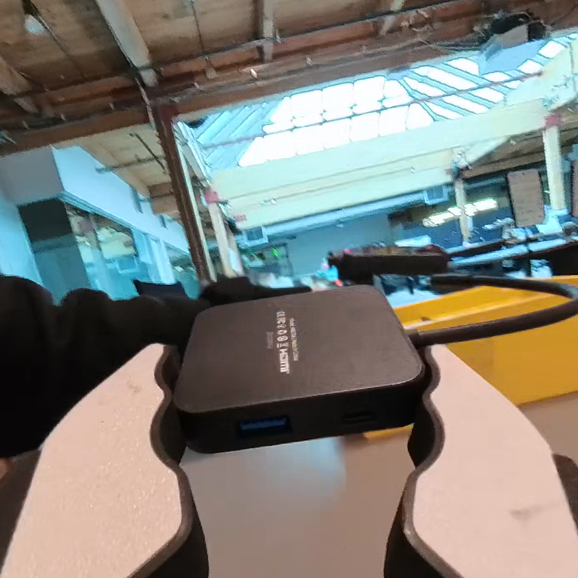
the point at (58, 54) camera range: 490 centimeters
the point at (390, 340) or the point at (18, 343) in front: the point at (390, 340)
the point at (529, 394) depth value: 44 centimeters
